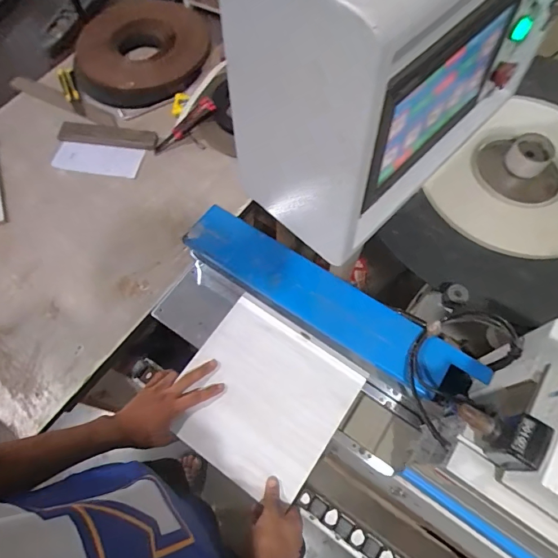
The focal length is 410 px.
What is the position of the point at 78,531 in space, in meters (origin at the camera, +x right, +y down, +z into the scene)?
(-0.160, 0.201, 0.328)

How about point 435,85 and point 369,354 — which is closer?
point 435,85

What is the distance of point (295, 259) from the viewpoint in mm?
758

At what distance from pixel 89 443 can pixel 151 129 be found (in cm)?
70.5

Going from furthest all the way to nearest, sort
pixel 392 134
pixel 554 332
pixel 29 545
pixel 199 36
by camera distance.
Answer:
pixel 199 36 → pixel 554 332 → pixel 392 134 → pixel 29 545

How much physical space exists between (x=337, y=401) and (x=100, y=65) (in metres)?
0.98

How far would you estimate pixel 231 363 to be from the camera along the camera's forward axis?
758 millimetres

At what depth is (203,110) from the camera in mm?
978

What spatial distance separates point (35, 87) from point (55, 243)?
433 mm

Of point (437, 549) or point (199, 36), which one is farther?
point (437, 549)

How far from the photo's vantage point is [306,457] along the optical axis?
0.69 m

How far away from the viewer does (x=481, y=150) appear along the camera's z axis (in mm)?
988

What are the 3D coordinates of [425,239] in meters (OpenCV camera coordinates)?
(0.313, -0.085, 0.881)

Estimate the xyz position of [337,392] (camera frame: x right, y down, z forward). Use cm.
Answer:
(10.5, 20.4, 73.9)

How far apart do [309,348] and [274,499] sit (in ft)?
0.85

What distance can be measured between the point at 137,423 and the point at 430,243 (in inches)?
26.22

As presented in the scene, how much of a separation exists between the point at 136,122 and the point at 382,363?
79.4cm

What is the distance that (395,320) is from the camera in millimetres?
710

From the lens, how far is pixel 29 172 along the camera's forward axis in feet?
3.17

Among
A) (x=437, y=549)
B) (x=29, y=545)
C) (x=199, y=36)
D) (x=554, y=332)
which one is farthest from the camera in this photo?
(x=437, y=549)

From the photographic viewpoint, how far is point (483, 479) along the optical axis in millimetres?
468

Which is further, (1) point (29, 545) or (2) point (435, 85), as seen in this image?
(2) point (435, 85)

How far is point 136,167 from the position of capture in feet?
3.13
